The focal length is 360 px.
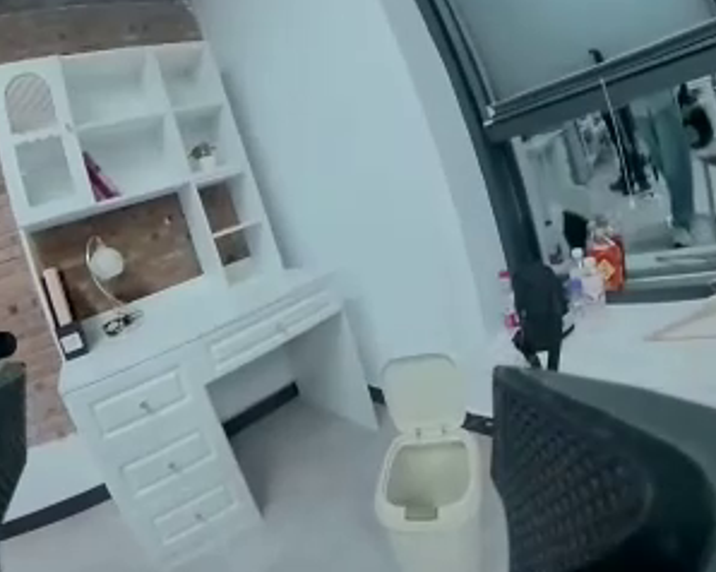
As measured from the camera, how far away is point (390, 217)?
52.07 inches

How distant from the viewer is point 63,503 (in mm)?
1132

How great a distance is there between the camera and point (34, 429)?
1.168 m

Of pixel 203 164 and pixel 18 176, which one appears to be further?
pixel 203 164

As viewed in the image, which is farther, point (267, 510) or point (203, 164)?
point (203, 164)

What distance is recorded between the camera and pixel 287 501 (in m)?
1.326

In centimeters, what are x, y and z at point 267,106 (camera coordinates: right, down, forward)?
(-39.4, -83.1, 151.4)

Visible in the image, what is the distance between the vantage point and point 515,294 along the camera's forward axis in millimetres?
1152

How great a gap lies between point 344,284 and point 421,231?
51.2cm

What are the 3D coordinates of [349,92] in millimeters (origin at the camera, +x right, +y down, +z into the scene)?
(-3, -681, 1187)

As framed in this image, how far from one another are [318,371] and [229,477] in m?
0.711

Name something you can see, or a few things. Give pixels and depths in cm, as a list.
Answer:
- white worktop [171, 342]: 102.2 cm

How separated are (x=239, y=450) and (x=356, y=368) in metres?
0.716

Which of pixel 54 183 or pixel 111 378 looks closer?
pixel 111 378

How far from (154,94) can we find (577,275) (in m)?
1.740

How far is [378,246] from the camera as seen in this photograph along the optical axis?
4.658ft

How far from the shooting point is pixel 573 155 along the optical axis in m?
1.193

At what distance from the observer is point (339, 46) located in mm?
1119
